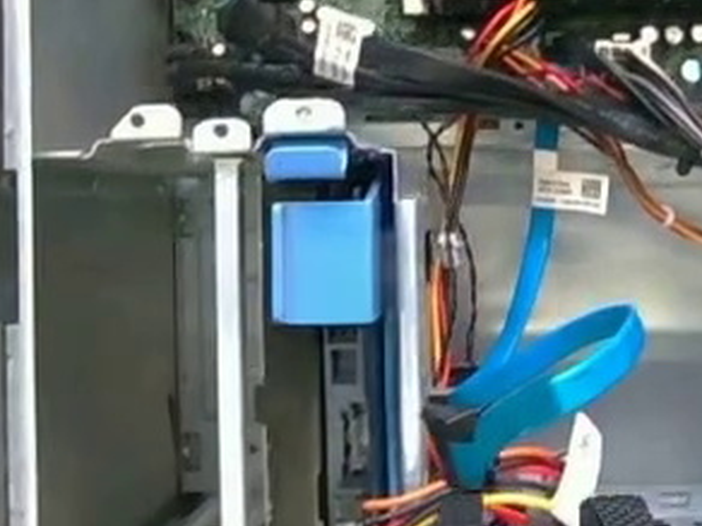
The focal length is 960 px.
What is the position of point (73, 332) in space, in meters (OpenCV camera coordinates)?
(-0.076, 0.019, 0.278)

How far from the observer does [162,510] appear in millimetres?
342

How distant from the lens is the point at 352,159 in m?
0.210

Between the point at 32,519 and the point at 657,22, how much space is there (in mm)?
246

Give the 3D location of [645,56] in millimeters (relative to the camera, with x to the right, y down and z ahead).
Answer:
(92, -65, 287)

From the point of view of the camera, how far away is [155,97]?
0.327m

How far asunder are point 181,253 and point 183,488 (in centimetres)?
8.7

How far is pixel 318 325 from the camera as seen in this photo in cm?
21.2

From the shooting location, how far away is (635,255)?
1.132 feet

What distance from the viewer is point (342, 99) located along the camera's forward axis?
280mm

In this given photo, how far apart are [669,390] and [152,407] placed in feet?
0.605

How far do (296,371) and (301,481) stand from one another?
24mm

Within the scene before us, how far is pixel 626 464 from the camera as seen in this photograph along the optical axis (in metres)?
0.353

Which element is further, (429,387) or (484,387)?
(484,387)

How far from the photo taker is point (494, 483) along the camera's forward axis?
212mm

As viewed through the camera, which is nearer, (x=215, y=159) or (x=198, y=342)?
(x=215, y=159)

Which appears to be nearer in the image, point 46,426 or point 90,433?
point 46,426

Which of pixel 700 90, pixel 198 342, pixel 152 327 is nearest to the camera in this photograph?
pixel 700 90

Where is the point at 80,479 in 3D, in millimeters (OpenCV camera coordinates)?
(-72, 58, 275)

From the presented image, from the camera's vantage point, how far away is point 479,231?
351 millimetres

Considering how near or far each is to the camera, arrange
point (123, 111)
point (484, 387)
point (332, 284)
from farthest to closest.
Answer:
point (123, 111)
point (484, 387)
point (332, 284)

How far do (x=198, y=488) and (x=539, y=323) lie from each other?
0.141 meters

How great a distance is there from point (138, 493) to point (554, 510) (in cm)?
15.8
